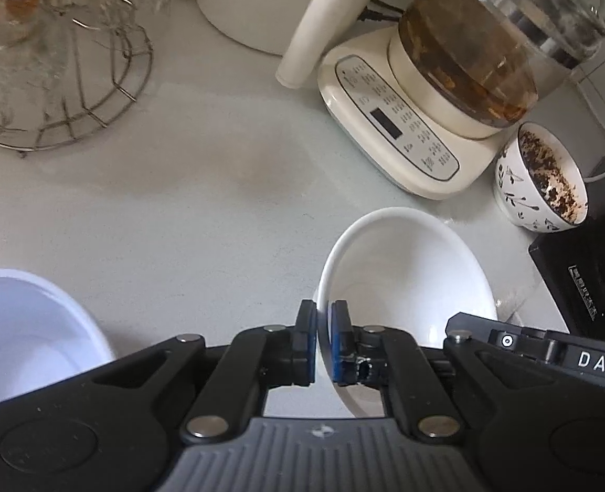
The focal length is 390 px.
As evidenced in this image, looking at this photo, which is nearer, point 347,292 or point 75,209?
point 347,292

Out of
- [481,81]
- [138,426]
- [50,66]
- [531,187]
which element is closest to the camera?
[138,426]

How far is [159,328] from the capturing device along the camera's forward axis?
0.734 feet

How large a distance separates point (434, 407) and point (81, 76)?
312 mm

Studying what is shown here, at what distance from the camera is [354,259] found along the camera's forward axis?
0.19m

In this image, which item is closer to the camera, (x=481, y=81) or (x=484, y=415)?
(x=484, y=415)

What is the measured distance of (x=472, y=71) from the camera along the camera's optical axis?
0.921 ft

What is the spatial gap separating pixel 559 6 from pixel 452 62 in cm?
10.7

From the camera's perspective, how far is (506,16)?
0.760 ft

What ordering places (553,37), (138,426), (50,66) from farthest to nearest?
(553,37) > (50,66) > (138,426)

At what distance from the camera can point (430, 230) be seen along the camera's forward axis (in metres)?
0.20

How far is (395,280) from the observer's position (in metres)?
0.21

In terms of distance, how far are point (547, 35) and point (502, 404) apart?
0.29 metres

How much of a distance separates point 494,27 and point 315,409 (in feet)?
1.01

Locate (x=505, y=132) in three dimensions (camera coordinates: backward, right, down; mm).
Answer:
(-374, 220, -121)

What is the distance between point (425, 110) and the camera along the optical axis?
0.33m

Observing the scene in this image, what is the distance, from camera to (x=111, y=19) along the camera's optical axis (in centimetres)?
21.2

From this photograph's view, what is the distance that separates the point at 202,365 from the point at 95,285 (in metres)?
0.16

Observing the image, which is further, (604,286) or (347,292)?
(604,286)

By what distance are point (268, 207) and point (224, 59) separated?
0.478 feet

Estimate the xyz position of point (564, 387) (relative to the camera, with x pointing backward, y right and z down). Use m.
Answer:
(-0.064, 0.053, 0.030)

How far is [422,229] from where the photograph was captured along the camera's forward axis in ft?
0.65

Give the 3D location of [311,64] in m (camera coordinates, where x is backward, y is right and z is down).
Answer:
(-0.282, 0.006, -0.140)
